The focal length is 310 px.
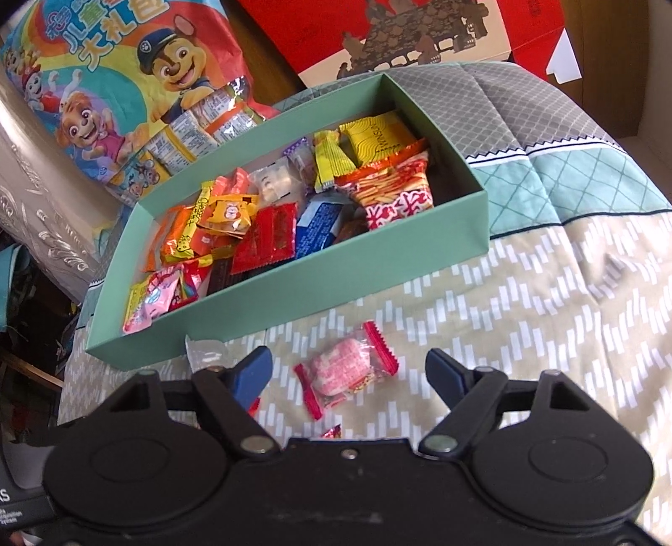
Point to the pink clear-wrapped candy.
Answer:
[342, 370]

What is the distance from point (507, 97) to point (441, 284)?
0.256 meters

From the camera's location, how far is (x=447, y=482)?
4.5 cm

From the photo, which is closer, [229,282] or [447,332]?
[447,332]

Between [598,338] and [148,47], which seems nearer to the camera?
[598,338]

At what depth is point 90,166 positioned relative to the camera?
1.214ft

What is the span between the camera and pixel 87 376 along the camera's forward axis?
0.306m

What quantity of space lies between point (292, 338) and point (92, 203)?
0.640 meters

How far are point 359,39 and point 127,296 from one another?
1.567ft

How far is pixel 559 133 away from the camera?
0.740 ft

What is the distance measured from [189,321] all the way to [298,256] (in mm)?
98

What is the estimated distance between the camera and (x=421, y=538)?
0.033m

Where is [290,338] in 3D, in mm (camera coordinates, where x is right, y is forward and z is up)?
(-41, 225, -45)

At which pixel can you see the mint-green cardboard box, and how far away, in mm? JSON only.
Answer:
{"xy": [336, 277], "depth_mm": 197}

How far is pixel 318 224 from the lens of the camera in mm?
248

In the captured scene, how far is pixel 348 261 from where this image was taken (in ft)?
0.605

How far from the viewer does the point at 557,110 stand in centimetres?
24.4

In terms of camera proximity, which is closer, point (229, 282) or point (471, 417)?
point (471, 417)

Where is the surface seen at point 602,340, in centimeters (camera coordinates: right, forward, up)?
(15.1, 13.6, -3.7)
